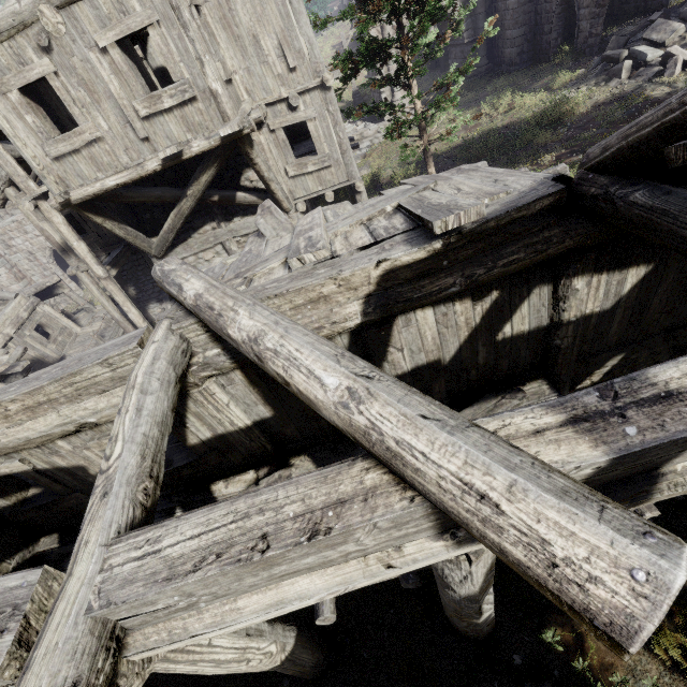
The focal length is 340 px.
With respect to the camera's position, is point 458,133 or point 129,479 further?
point 458,133

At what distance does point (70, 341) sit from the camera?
1783 centimetres

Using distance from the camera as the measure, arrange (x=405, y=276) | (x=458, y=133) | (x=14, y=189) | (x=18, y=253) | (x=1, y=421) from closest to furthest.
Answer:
(x=405, y=276)
(x=1, y=421)
(x=14, y=189)
(x=458, y=133)
(x=18, y=253)

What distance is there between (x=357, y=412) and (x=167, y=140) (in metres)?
8.83

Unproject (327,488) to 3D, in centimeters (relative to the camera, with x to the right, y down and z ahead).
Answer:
(-9, 81, 192)

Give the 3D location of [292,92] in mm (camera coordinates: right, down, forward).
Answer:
(-1378, -6772, 9281)

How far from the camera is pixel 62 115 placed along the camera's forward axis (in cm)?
898

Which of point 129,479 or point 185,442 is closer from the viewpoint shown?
point 129,479

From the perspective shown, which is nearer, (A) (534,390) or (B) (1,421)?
(B) (1,421)

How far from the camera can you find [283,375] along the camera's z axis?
7.48 feet

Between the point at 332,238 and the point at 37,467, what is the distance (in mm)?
5326

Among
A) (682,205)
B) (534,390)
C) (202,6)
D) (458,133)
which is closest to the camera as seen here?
(682,205)

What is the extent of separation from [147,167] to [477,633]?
10553 millimetres

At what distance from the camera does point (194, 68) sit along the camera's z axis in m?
7.10

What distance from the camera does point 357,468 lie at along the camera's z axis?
6.43ft

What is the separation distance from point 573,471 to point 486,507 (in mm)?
628

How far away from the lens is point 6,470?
4.77 meters

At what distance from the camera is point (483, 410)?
508 cm

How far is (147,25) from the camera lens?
6.62 m

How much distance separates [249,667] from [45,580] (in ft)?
7.85

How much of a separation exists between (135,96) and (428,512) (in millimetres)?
9527

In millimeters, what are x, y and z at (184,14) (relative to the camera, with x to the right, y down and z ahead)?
(-3069, -6334, 6613)

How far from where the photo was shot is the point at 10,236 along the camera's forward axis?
22.5 metres
